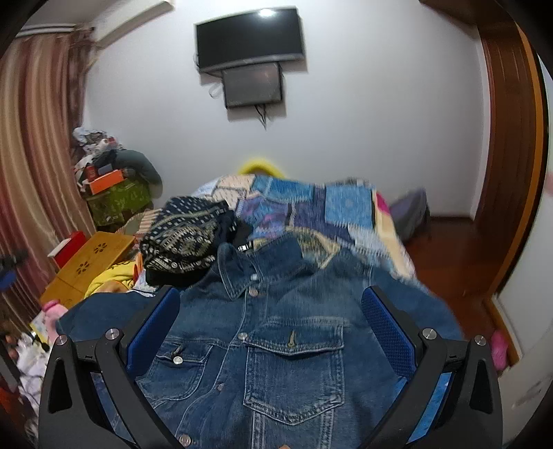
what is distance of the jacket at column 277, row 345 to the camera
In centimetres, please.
24.5 centimetres or so.
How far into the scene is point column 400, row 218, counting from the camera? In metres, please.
About 1.304 metres.
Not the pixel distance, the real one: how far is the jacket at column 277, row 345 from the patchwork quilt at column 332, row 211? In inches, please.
Around 23.4 inches, point to point.
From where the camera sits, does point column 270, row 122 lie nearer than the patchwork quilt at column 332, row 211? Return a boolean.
False
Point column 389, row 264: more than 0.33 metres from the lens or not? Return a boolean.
True
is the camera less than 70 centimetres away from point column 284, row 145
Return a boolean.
False
